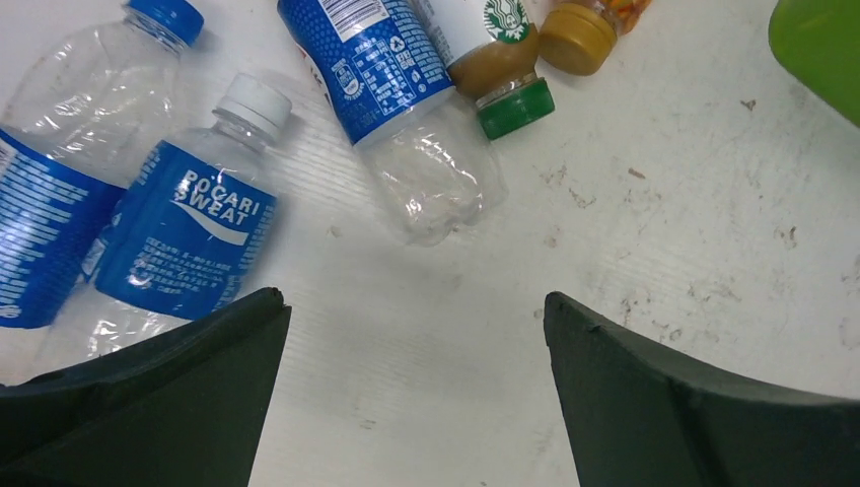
If paint floods the photo upward from the bottom, does the green cap at x=526, y=103 stay clear of it longer than the orange bottle at x=586, y=24? Answer in JSON.
Answer:
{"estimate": "no"}
Suppose you trimmed away the right half of the picture. Would most of the orange bottle at x=586, y=24 remain? Answer in JSON.
Answer:
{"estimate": "no"}
If y counts upward from the bottom of the image, does min(y of the green cap at x=526, y=103, y of the orange bottle at x=586, y=24) equal the y of the green cap at x=526, y=103? Answer in JSON.
Answer:
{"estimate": "yes"}
